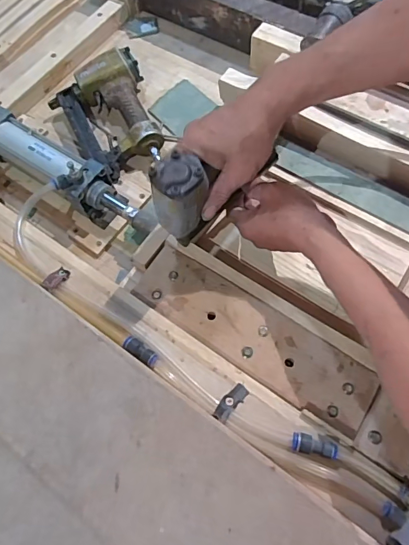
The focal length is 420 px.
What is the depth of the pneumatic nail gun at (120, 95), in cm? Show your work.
Opposite edges: (91, 60), (155, 158)
Actual size ≈ 18.9 cm
Size in the image = sqrt((155 - 91)^2 + (158 - 60)^2) = 117 px
Depth = focal length * actual size / size in the image = 420 * 18.9 / 117 = 67.8 cm
